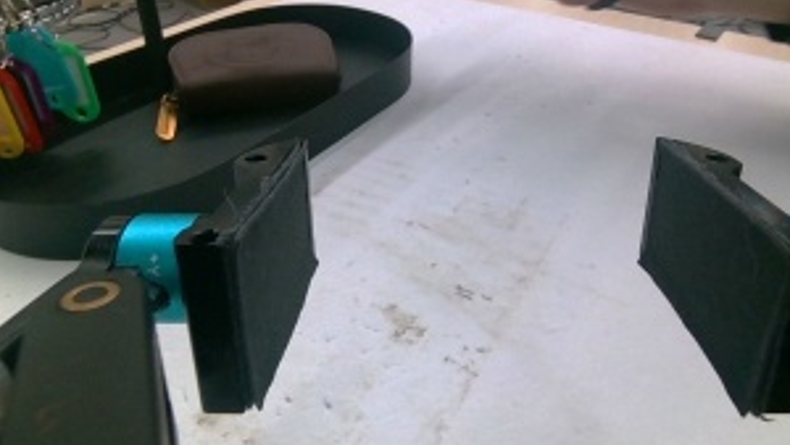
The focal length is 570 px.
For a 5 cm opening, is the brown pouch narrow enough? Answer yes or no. No.
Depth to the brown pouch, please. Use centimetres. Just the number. 36.0
